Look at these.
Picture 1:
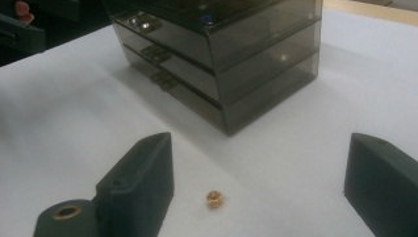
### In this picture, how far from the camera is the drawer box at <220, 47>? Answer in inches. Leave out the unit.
8.7

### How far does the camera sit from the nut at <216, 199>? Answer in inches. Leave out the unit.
8.6

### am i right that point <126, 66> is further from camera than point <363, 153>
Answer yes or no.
yes

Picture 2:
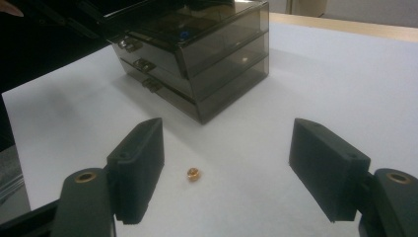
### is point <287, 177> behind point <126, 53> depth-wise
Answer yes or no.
no

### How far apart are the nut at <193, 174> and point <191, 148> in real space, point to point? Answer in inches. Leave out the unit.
1.4

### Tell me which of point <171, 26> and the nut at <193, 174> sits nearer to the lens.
nut at <193, 174>

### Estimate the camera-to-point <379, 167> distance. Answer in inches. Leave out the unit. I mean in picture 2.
7.5

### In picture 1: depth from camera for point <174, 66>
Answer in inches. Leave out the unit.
11.4

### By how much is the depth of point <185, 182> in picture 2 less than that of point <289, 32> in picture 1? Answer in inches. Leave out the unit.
1.6

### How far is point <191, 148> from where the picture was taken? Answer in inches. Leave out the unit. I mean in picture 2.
9.6

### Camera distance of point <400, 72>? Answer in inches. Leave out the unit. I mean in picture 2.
10.8

